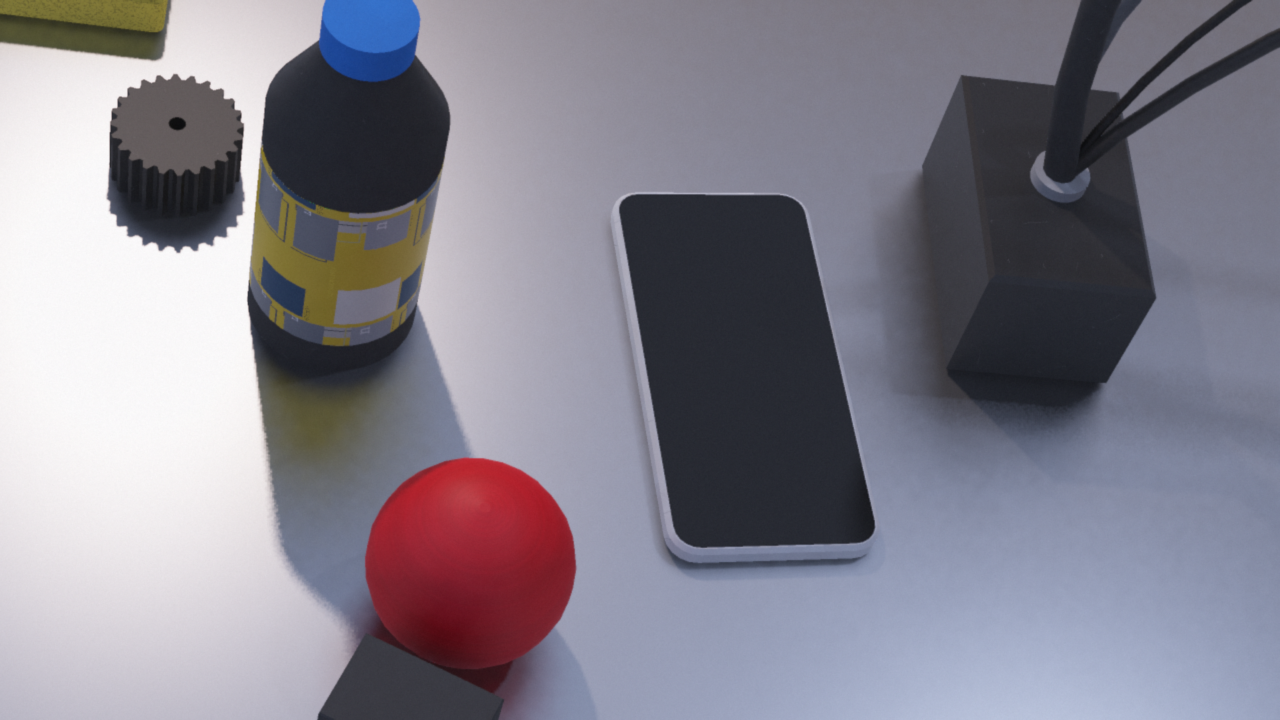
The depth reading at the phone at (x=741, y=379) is 872 millimeters.
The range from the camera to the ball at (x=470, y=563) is 746 millimeters.
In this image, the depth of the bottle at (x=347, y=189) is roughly 773 millimeters.
